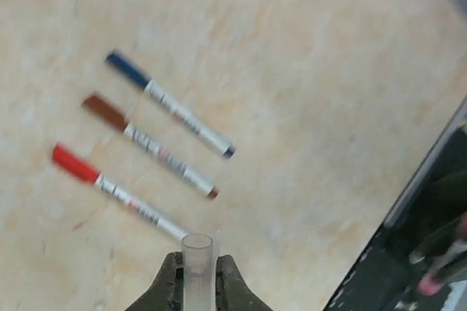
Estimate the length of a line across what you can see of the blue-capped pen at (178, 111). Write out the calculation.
True size ≈ 14.1 cm
Opposite edges: (108, 54), (232, 154)
Size in the image = √((232 − 108)² + (154 − 54)²) = 159 px
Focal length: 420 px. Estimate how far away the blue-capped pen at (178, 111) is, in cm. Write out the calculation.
Distance from the camera = focal length × true size ÷ size in the image = 420 × 14.1 ÷ 159 = 37.2 cm
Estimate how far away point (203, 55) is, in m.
0.40
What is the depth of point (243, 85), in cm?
41.4
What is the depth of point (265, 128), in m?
0.42
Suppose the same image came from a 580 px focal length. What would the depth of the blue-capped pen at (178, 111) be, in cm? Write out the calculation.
Distance from the camera = focal length × true size ÷ size in the image = 580 × 14.1 ÷ 159 = 51.4 cm
